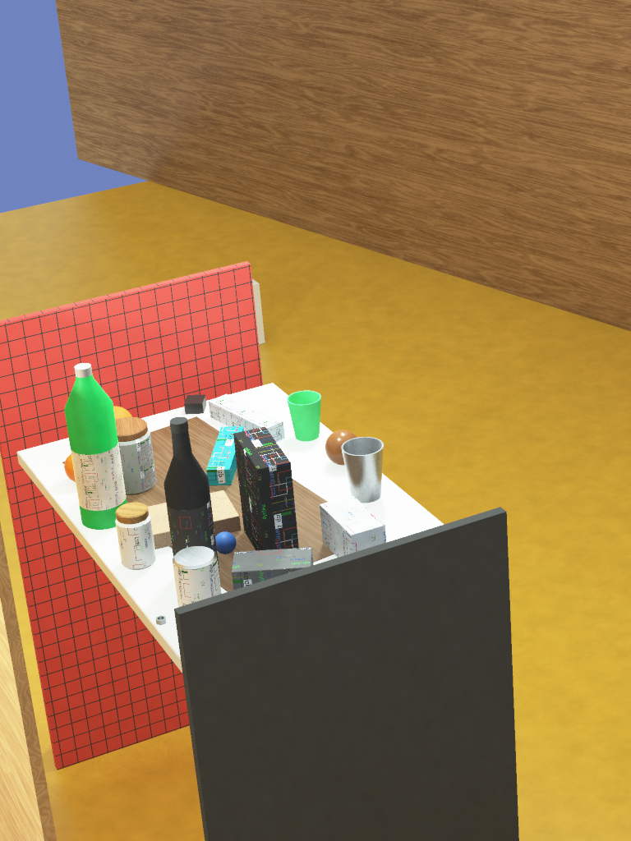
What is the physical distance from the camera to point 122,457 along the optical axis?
337.5 cm

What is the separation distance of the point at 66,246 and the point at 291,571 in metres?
4.518

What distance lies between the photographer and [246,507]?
3.192 metres

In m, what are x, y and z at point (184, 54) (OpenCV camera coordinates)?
(-0.546, -1.525, 7.456)

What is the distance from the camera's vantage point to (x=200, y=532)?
3046 mm

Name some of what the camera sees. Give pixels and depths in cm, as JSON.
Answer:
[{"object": "cup", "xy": [364, 467], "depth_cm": 327.4}, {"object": "box", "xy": [244, 415], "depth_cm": 360.8}]

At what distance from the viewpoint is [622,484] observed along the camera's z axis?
16.666 feet

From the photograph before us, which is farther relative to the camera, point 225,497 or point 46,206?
point 46,206

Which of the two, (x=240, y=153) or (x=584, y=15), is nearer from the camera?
(x=584, y=15)

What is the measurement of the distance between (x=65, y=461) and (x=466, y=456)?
206.5cm

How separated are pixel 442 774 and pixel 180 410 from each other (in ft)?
3.324

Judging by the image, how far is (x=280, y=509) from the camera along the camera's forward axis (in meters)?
3.077

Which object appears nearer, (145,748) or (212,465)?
(212,465)

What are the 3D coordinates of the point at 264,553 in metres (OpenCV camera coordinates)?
(-0.087, 0.224, 3.026)

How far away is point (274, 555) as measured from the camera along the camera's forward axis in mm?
3016

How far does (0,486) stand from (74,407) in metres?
2.240

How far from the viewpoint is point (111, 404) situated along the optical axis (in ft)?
10.608

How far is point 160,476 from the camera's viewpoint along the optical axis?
11.408 ft
